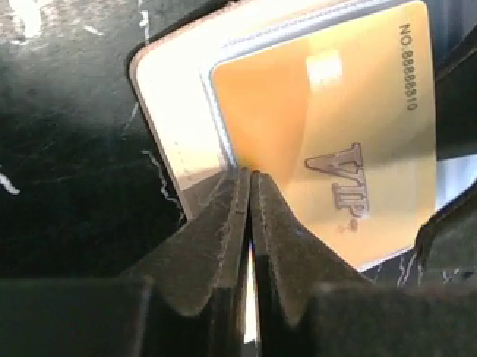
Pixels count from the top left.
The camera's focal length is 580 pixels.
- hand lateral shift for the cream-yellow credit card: right by 2.0 cm
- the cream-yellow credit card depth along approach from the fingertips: 1.1 cm
